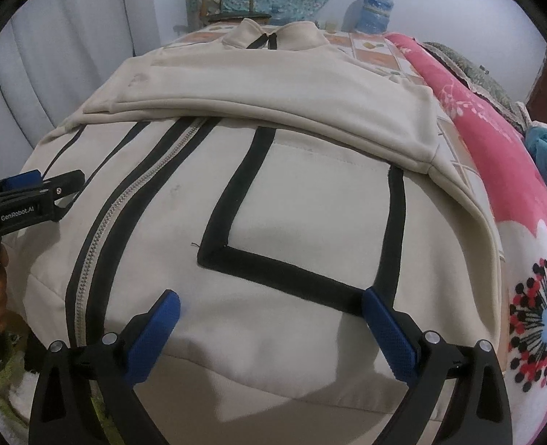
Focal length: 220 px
pixel (362, 59) distance to camera = 336 mm.
nearest pick (pixel (388, 67), pixel (455, 233)) = Pixel (455, 233).
range to pixel (385, 128) = 164 mm.
Euclidean distance pixel (415, 174) to pixel (385, 128) = 46 mm.
3D distance between pixel (455, 233) and pixel (362, 59) = 396 mm.
camera-to-pixel (336, 301) distance = 109 mm.
pixel (368, 282) range from camera = 115 mm.
